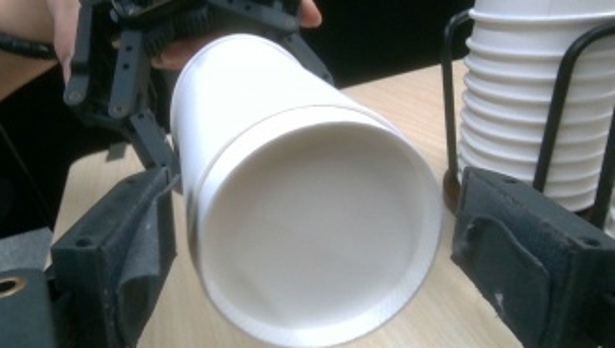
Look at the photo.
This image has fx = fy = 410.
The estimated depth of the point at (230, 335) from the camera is twenty-two centimetres.
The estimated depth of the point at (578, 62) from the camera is twenty-one centimetres.
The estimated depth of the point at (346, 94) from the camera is fifty-four centimetres.
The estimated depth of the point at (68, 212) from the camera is thirty-seven centimetres.
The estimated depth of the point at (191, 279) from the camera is twenty-seven centimetres.
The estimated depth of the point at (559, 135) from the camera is twenty-three centimetres.
